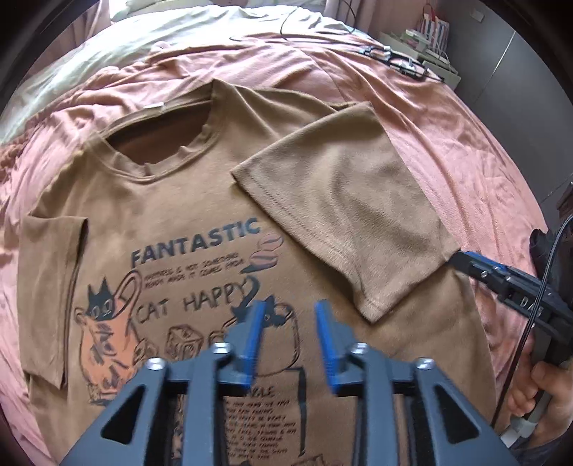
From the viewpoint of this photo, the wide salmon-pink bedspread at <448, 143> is 250 mm away.
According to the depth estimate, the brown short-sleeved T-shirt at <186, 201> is 179 mm from the camera.
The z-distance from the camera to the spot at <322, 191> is 192 mm.
